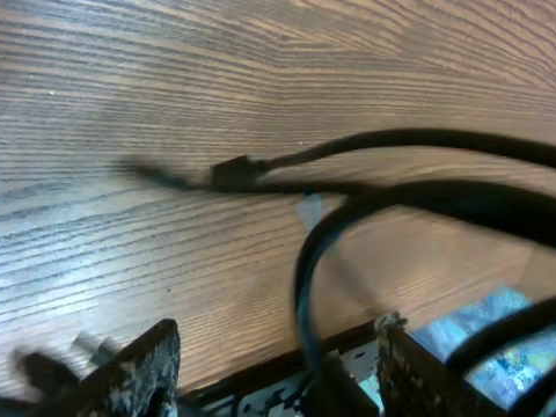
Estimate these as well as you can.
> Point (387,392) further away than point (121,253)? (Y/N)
N
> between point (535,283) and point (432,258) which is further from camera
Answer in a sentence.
The more distant is point (535,283).
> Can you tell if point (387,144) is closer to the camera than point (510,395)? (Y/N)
Y
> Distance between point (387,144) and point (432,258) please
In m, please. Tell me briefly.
Around 0.217 m.
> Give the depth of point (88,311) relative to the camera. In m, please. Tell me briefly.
Somewhere near 0.241 m.
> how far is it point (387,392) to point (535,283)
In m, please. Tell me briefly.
~0.787 m
